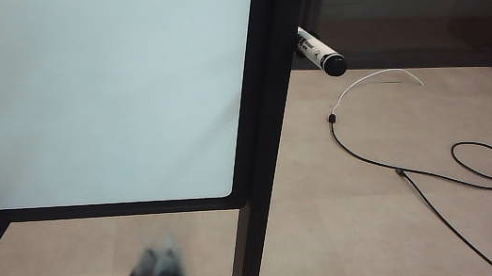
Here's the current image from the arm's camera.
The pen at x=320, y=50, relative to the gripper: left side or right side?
Easy: right.

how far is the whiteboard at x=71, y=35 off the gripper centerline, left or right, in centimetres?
It comes to 9.6 centimeters left.

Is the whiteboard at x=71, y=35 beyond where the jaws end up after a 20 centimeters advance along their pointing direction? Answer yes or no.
yes

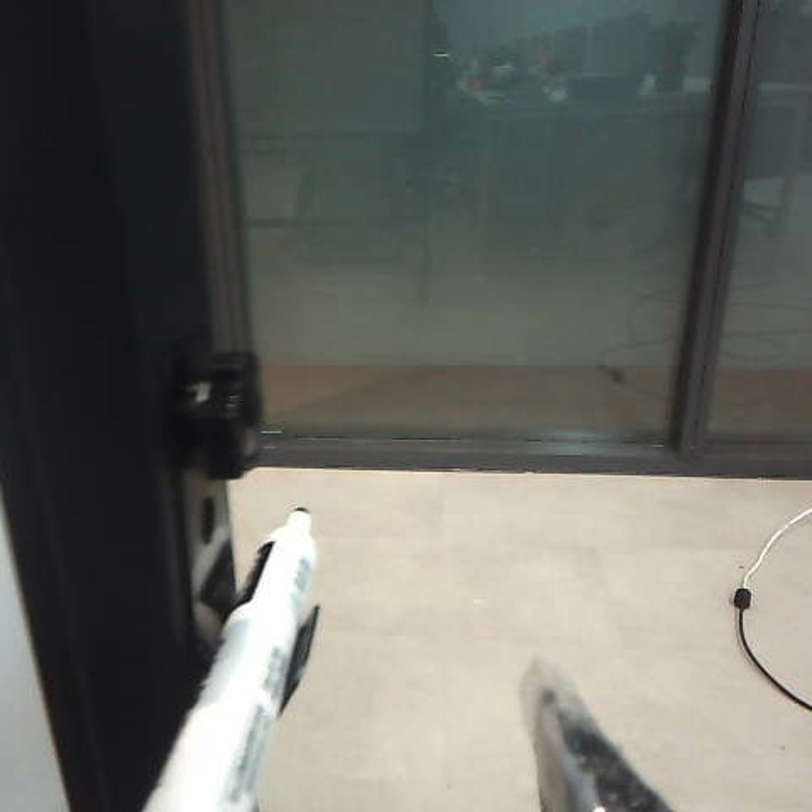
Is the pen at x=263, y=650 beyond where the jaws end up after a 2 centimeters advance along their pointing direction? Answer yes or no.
yes

